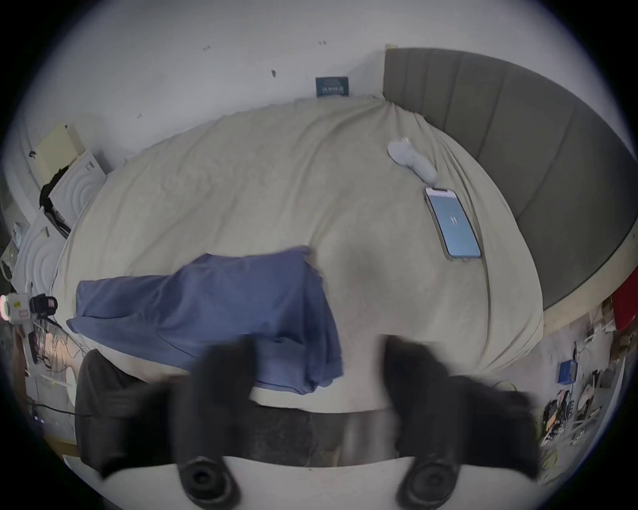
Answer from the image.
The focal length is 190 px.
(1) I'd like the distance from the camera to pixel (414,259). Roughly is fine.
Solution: 233 millimetres
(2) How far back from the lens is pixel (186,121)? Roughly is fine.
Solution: 794 millimetres
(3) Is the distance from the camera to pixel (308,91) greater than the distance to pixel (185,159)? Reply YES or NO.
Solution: YES
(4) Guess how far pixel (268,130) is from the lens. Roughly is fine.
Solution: 489 millimetres
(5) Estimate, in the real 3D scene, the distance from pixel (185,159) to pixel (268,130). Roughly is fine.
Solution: 294 millimetres
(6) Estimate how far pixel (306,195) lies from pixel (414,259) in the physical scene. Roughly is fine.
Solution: 198 millimetres
